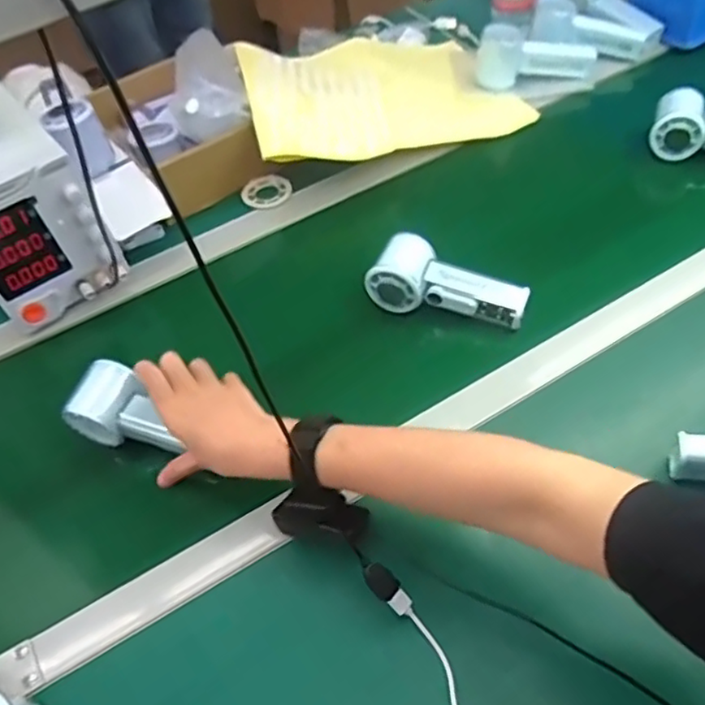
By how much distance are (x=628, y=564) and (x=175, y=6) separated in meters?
1.850

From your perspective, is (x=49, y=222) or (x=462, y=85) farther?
(x=462, y=85)

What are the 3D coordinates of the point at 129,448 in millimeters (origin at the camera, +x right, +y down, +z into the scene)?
(-208, 93, 608)

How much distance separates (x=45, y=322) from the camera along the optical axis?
2.257 ft

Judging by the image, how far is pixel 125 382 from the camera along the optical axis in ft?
1.889

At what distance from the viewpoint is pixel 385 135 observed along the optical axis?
0.771 m

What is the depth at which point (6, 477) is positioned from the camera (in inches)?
31.87

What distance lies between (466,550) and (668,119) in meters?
0.581

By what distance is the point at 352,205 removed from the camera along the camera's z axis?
85.9 centimetres

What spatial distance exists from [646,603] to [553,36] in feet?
2.702

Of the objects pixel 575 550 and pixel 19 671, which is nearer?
pixel 575 550

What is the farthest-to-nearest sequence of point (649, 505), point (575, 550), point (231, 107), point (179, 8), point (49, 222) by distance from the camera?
point (179, 8) > point (231, 107) > point (49, 222) > point (575, 550) > point (649, 505)

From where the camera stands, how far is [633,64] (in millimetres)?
942

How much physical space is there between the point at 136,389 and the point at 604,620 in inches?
16.96

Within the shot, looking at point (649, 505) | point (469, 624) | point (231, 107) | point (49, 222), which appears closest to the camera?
point (649, 505)

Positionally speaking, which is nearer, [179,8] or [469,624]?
[469,624]

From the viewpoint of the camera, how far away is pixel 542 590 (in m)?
0.452

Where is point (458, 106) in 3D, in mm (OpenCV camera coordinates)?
(140, -312, 865)

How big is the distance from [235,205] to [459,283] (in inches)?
12.51

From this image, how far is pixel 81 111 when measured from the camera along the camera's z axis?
71.7 cm

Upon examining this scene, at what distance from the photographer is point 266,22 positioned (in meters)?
2.352

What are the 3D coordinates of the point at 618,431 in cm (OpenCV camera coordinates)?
(23.5, 7.1, 54.5)

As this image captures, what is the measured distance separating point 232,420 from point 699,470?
14.46 inches
